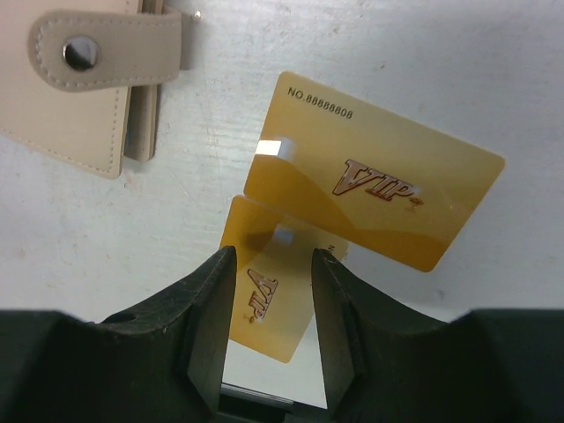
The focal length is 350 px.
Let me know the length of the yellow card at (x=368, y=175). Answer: 3.3 inches
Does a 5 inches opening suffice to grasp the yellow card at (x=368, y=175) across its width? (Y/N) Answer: Y
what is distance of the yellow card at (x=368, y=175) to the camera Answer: 5.2 inches
